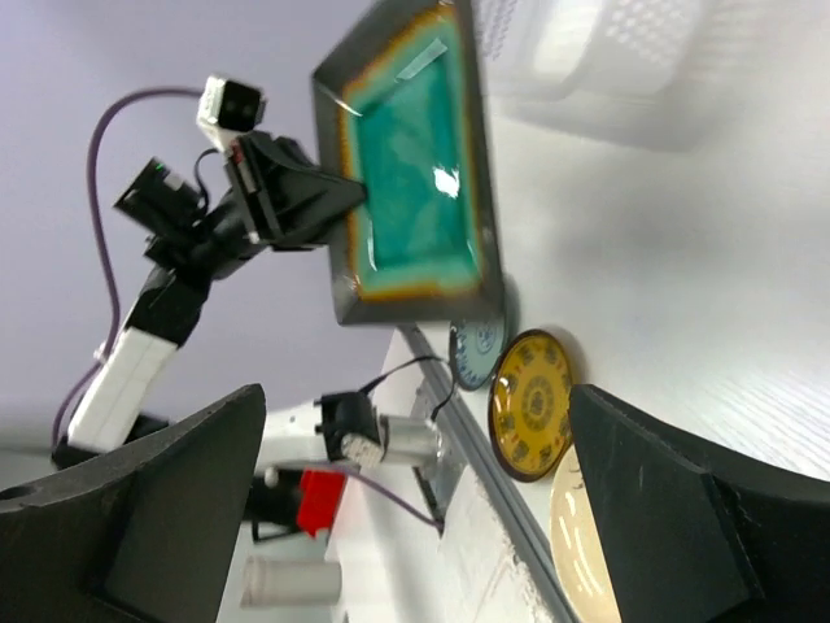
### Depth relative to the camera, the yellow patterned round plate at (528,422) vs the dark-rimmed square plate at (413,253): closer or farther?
farther

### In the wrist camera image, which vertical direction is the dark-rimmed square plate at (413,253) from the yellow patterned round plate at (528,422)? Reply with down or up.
up

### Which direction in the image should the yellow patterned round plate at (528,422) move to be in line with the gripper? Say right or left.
left

